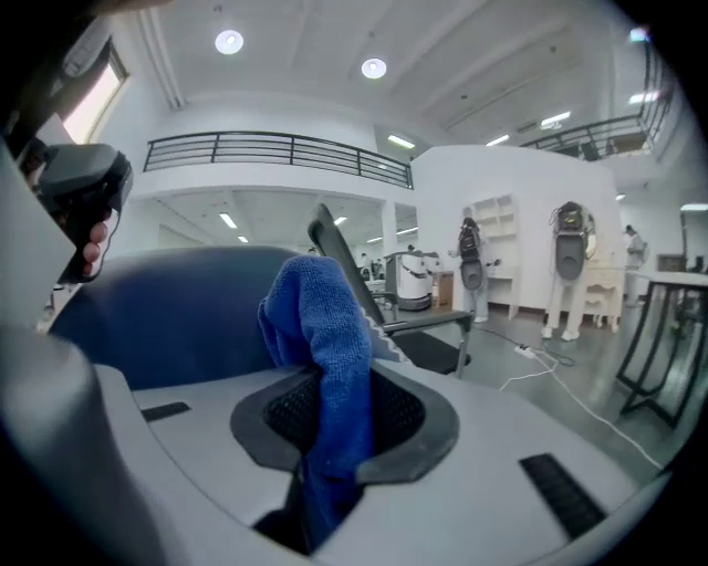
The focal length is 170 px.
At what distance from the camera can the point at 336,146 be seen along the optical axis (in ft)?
10.790

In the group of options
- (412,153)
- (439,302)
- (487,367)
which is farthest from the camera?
(412,153)

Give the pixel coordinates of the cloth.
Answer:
(324, 331)

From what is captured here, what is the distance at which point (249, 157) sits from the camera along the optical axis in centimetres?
253.9

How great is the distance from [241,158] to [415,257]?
151.68 inches

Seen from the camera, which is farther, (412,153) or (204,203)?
(412,153)

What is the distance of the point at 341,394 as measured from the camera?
0.139 metres

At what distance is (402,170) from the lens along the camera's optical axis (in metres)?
4.110

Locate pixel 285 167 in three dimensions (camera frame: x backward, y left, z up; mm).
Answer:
(-2740, 1289, 2156)

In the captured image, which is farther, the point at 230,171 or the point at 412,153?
the point at 412,153

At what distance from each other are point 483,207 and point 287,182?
144.60 inches

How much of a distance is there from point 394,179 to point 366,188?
109.3 centimetres

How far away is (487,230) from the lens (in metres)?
2.455

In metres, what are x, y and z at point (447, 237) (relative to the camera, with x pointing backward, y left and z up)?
(-3.258, -2.028, 0.910)

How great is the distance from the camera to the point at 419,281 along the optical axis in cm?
288.7

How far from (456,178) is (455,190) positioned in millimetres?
274

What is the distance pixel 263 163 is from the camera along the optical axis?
2.560m

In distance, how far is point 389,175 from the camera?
13.184ft
